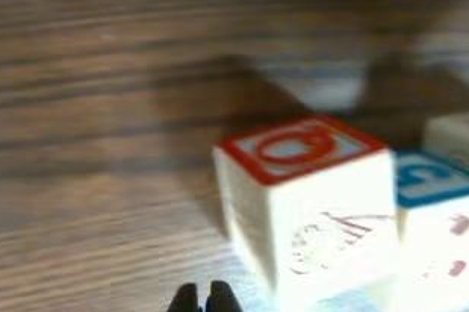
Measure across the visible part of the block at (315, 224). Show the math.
Real size ≈ 4.2 cm
Endpoints: (296, 120), (328, 296)
Size in pixels = √((328 - 296)² + (296 - 120)²) = 179 px
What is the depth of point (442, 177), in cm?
12.3
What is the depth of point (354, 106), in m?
0.133
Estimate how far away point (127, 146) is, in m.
0.115
